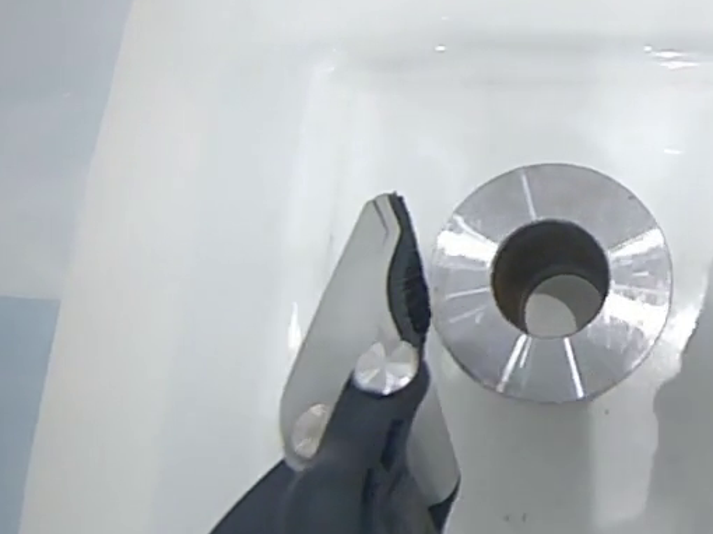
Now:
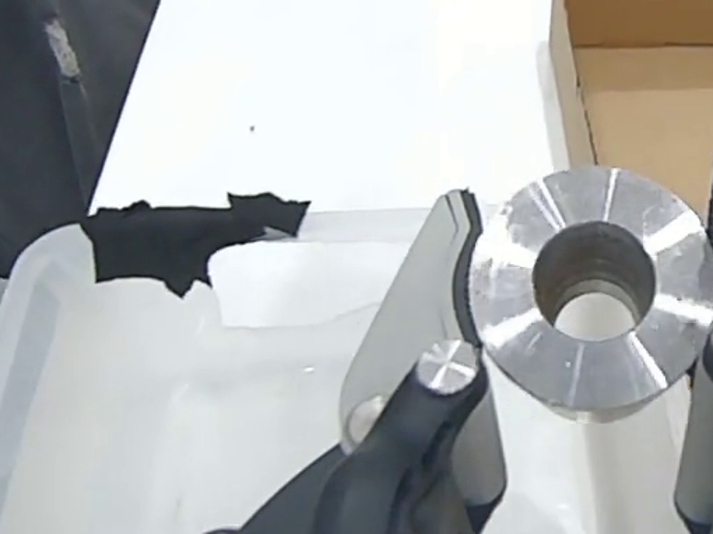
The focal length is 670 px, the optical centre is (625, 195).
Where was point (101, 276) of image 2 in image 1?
out of view
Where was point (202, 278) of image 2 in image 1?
out of view
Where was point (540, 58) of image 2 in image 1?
out of view
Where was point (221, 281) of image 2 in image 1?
out of view
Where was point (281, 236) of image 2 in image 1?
out of view
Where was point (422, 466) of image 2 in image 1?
on the gripper
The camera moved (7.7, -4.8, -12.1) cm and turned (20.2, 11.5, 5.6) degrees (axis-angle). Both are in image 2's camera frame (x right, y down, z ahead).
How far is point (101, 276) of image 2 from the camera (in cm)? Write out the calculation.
Match in image 1: out of view, so can't triangulate
Estimated depth ≈ 21.4 cm
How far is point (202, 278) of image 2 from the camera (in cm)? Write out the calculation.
Match in image 1: out of view, so can't triangulate
Estimated depth ≈ 22.6 cm
